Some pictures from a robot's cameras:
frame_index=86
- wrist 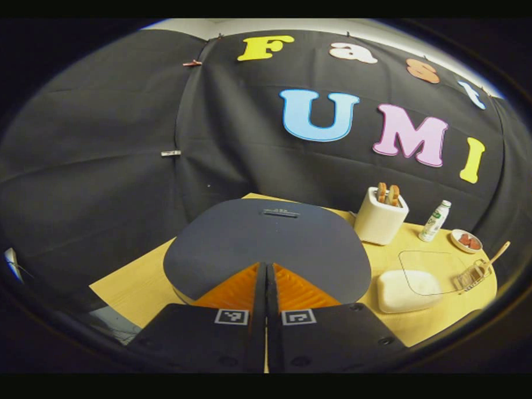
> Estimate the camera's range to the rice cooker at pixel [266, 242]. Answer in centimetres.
The distance from the camera to the rice cooker at pixel [266, 242] is 16.2 centimetres.
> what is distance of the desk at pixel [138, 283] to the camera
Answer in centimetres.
The desk at pixel [138, 283] appears at a camera distance of 30.4 centimetres.
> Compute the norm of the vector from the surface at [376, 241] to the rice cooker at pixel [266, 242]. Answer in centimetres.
In the real scene, the surface at [376, 241] and the rice cooker at pixel [266, 242] are separated by 47.5 centimetres, point to point.
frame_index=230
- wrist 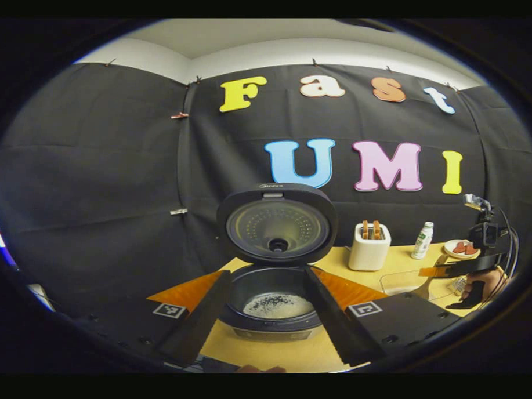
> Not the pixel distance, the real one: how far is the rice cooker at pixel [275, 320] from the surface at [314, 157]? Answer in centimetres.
The straight-line distance between the rice cooker at pixel [275, 320] and the surface at [314, 157] is 74.9 centimetres.
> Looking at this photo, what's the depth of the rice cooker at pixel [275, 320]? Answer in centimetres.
The rice cooker at pixel [275, 320] lies at roughly 24.2 centimetres from the camera.
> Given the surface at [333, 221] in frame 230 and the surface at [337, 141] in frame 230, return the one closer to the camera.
Checking the surface at [333, 221] in frame 230 against the surface at [337, 141] in frame 230, the one with less depth is the surface at [333, 221] in frame 230.
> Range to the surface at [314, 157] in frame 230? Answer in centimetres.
The camera is separated from the surface at [314, 157] in frame 230 by 81.1 centimetres.
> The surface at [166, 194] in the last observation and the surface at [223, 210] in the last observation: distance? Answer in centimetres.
The 3D distance between the surface at [166, 194] in the last observation and the surface at [223, 210] in the last observation comes to 75.6 centimetres.
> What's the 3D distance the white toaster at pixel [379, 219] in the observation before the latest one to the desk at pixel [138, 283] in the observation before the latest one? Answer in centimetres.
A straight line from the white toaster at pixel [379, 219] in the observation before the latest one to the desk at pixel [138, 283] in the observation before the latest one would be 65.6 centimetres long.
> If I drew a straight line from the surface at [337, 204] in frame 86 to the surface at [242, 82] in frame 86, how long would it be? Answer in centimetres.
The actual distance between the surface at [337, 204] in frame 86 and the surface at [242, 82] in frame 86 is close to 75.3 centimetres.
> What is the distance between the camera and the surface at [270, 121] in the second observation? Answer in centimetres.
The surface at [270, 121] in the second observation is at a depth of 83.4 centimetres.
